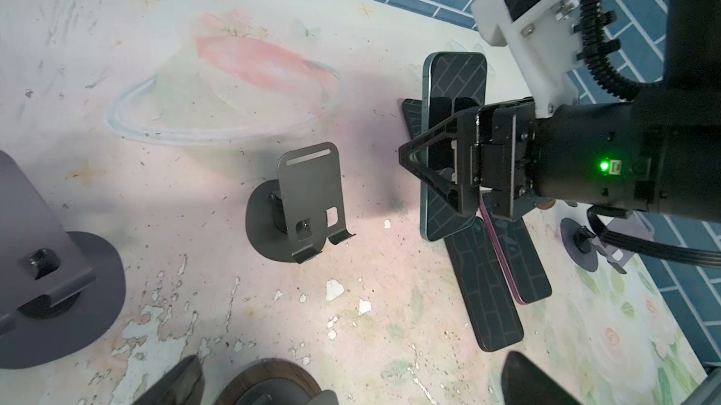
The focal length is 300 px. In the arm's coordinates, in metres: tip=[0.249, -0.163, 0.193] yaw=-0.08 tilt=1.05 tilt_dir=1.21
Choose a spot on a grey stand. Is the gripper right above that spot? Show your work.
Grey stand: at (39, 277)
Where the gripper would land: (246, 375)
Offset right in the image ~ -0.127 m
Offset up in the image ~ 0.044 m
Image right, in the arm's axes = (cos(yaw), sin(yaw)) = (cos(-0.08), sin(-0.08)) = (0.997, -0.080)
Image up, in the arm's axes = (-sin(yaw), cos(yaw)) = (0.080, 0.997)
Move = offset right * image right + offset up * image up = -0.127 * (0.997, -0.080) + 0.044 * (0.080, 0.997) = (-0.123, 0.054) m
New position = tip + move = (0.249, -0.163) + (-0.123, 0.054) = (0.126, -0.109) m
Length of the move = sqrt((-0.123)**2 + 0.054**2) = 0.134 m
Lined up (within 0.02 m)? 0.134 >= 0.02, so no
